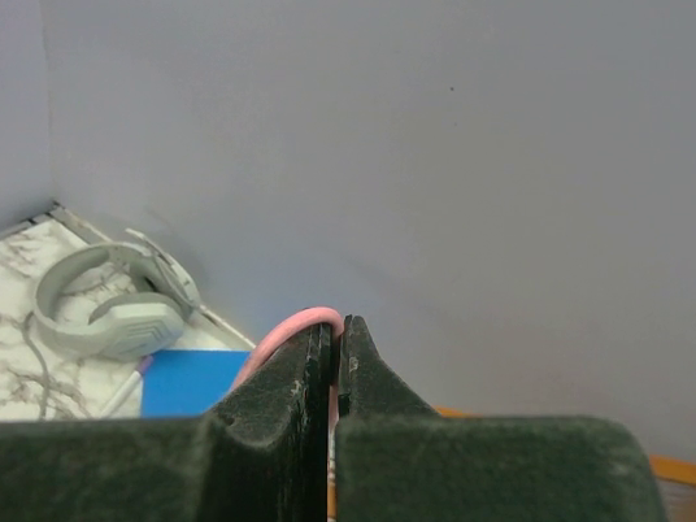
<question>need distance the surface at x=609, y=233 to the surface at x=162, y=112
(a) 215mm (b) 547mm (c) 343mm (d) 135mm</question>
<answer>(b) 547mm</answer>
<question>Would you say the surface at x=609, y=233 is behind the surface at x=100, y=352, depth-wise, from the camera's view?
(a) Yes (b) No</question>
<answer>(b) No</answer>
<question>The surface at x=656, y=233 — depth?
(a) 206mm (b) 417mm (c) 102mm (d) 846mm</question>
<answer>(b) 417mm</answer>
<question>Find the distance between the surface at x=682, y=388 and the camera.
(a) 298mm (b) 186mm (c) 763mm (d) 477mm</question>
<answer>(d) 477mm</answer>
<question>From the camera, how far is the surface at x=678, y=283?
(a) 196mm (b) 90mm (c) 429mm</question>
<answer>(c) 429mm</answer>
